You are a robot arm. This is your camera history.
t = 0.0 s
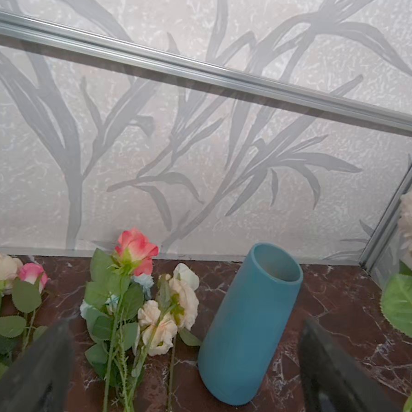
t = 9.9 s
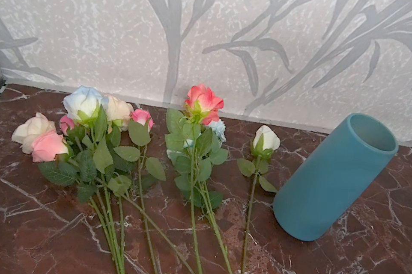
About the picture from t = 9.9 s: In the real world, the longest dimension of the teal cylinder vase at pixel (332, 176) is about 0.220 m.
